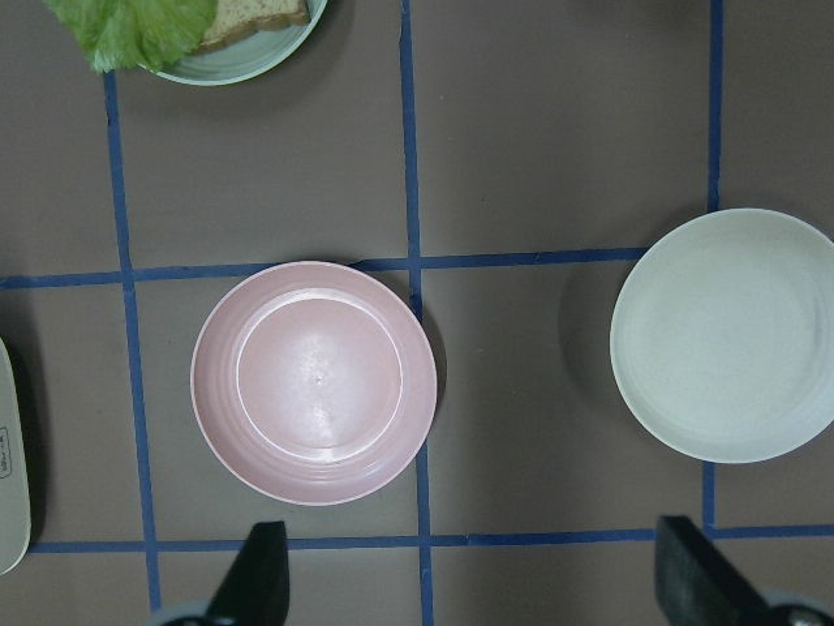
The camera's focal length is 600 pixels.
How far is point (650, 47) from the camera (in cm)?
47.8
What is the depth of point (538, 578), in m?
0.527
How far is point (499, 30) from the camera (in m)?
0.481
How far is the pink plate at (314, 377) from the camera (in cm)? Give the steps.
True size ≈ 20.3 cm
Edges: (192, 383), (435, 383)
Size in pixels = 435 - 192 = 243 px
Depth = focal length * true size / size in pixels = 600 * 20.3 / 243 = 50.1 cm
